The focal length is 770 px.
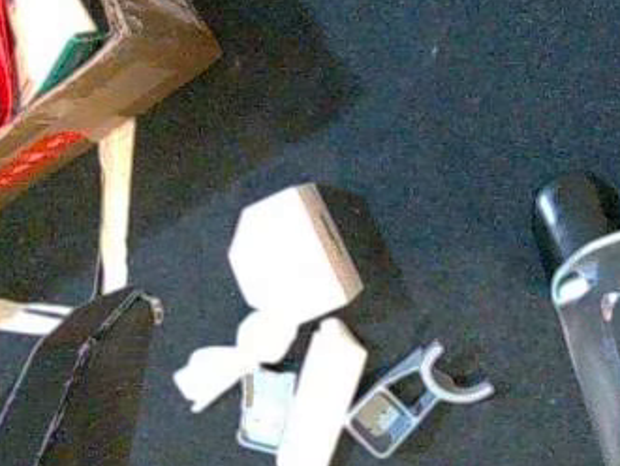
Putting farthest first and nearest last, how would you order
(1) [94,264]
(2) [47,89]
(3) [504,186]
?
(1) [94,264] → (3) [504,186] → (2) [47,89]

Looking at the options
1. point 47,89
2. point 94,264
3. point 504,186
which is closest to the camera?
point 47,89

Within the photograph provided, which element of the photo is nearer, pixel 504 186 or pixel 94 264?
pixel 504 186

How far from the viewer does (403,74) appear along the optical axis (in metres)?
0.634

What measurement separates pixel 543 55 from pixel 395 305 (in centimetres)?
24.0

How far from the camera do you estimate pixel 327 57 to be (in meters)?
0.646

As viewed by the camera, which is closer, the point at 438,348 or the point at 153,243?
the point at 438,348

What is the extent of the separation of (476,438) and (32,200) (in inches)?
18.14

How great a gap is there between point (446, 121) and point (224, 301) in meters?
0.254

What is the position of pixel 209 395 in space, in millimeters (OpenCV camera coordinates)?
(-91, 147, 704)

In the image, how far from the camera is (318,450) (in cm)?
66.9

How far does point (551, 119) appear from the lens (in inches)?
24.09

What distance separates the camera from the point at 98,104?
23.42 inches

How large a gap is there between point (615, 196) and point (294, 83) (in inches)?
11.09

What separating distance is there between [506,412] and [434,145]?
0.769 ft

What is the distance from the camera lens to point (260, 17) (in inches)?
25.76

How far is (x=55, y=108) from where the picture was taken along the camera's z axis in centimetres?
55.1

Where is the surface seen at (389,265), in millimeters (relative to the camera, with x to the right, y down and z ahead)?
(68, 27, 654)

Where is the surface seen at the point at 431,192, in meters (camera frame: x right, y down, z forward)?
(0.102, -0.035, 0.640)

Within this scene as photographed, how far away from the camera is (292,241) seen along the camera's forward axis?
23.93 inches

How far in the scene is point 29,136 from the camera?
1.884ft

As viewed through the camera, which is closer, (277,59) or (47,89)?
(47,89)

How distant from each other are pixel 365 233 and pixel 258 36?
0.193 meters
